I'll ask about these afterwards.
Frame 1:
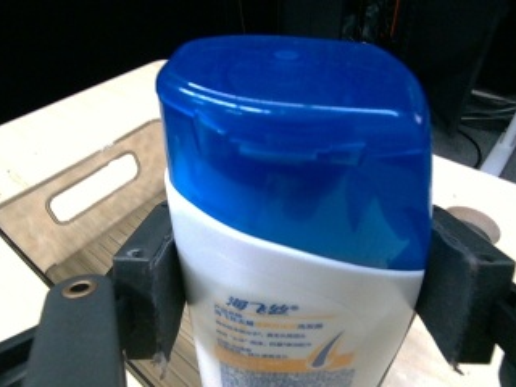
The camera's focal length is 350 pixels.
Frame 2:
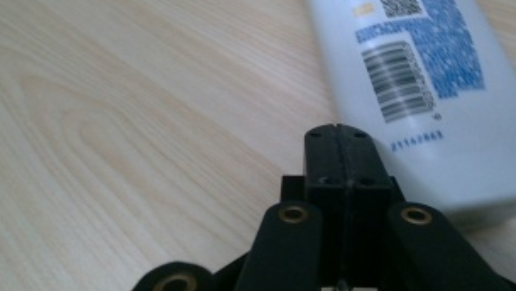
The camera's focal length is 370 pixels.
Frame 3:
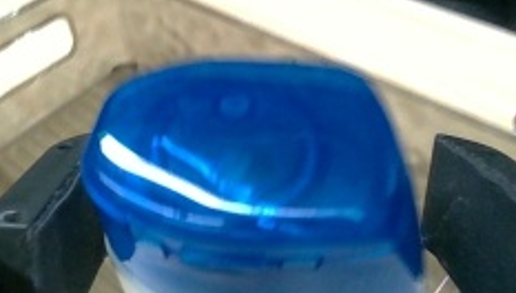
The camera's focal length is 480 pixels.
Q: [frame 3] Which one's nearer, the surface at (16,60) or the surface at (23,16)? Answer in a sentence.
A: The nearer one is the surface at (23,16).
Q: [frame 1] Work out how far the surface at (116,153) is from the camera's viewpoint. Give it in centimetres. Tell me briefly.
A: Looks like 29.9 centimeters.
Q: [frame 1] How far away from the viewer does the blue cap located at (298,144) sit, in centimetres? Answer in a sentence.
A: I'd say 5.6 centimeters.
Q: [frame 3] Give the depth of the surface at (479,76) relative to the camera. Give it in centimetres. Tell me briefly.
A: Looks like 33.2 centimeters.
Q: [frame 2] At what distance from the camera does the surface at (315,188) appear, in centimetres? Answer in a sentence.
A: It's about 7.4 centimeters away.
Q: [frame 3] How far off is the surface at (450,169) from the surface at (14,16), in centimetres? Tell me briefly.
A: approx 24.5 centimeters
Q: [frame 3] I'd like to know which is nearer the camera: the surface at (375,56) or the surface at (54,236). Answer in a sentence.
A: The surface at (54,236) is the nearer one.
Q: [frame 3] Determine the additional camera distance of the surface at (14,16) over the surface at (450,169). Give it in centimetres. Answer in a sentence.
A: Depth difference is 15.8 centimeters.
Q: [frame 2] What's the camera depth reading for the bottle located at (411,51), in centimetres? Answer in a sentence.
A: The depth is 10.7 centimeters.
